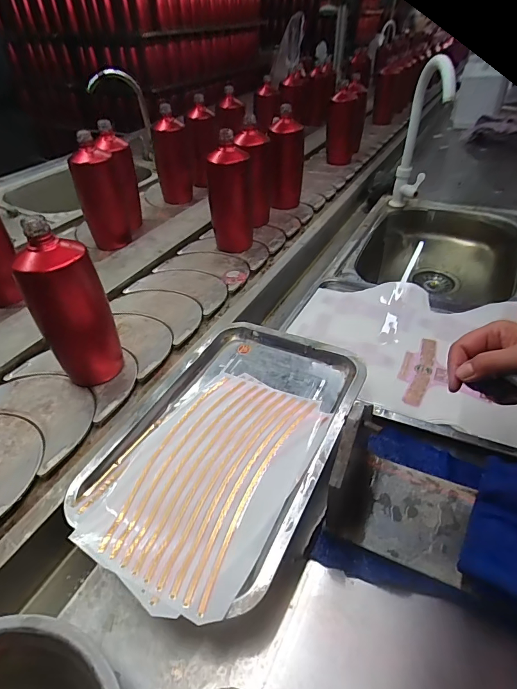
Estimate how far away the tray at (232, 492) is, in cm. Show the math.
Edges: (277, 331), (147, 611)
True span ≈ 31.8 cm
Apparent span = √((277 - 147)² + (611 - 331)²) = 309 px
Focal length ≈ 390 px
Depth = focal length · true span / apparent span = 390 · 31.8 / 309 = 40.1 cm
